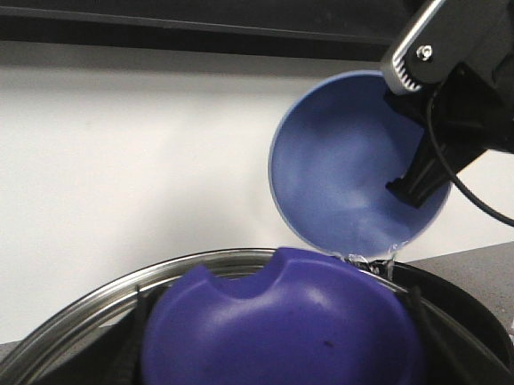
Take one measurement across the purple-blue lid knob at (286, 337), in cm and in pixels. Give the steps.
Physical span ≈ 5.4 cm
Edges: (144, 337), (418, 337)
Apparent span = 418 - 144 = 274 px
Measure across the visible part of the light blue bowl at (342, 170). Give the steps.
Physical span ≈ 13.6 cm
Edges: (298, 101), (406, 244)
Apparent span = √((406 - 298)² + (244 - 101)²) = 179 px
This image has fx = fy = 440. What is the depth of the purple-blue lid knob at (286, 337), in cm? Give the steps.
Distance = focal length · physical span / apparent span = 440 · 5.4 / 274 = 8.7 cm
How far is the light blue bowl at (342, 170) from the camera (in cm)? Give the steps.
Distance = focal length · physical span / apparent span = 440 · 13.6 / 179 = 33.4 cm
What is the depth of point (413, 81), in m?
0.218
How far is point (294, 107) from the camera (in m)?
0.319
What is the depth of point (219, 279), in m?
0.096
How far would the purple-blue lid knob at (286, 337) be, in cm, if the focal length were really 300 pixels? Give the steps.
Distance = focal length · physical span / apparent span = 300 · 5.4 / 274 = 5.9 cm
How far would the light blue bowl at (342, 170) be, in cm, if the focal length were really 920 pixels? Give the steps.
Distance = focal length · physical span / apparent span = 920 · 13.6 / 179 = 69.9 cm
